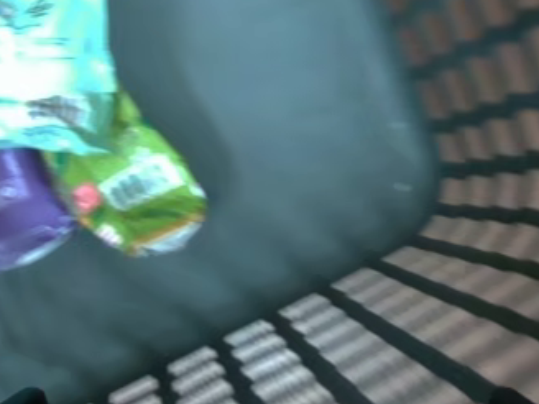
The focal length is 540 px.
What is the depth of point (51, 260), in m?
0.311
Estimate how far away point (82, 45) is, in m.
0.241
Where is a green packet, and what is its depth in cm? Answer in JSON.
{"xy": [132, 192], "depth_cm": 27.7}
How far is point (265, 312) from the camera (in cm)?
33.5
